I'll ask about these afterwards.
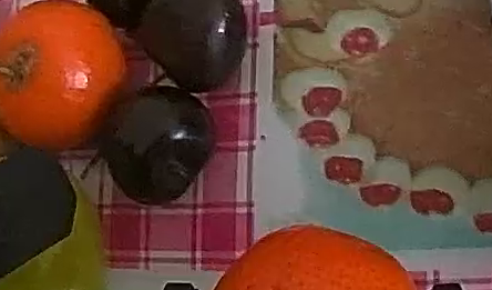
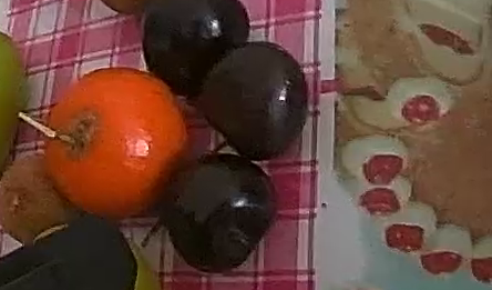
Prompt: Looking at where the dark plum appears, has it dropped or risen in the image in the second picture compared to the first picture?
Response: dropped

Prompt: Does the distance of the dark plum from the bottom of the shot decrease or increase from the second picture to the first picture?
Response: increase

